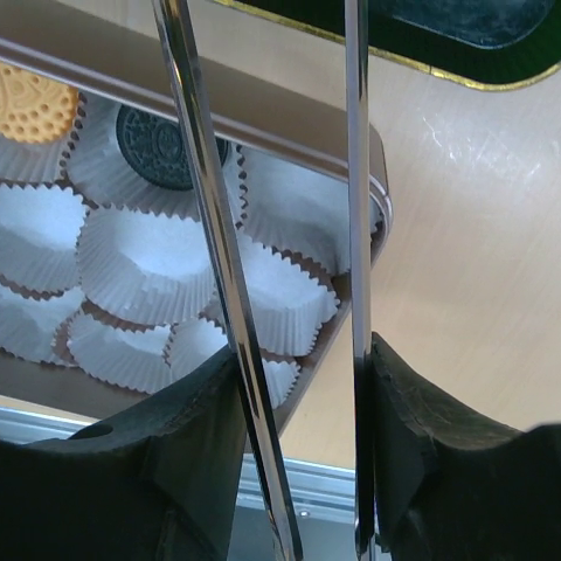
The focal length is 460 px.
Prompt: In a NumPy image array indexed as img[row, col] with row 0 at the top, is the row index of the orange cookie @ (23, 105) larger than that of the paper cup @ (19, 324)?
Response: no

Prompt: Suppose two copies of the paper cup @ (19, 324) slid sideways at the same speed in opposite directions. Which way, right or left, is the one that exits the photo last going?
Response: right

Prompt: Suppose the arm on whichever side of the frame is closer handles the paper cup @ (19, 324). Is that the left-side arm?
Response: yes

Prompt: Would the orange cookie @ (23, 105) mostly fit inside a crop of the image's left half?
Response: yes

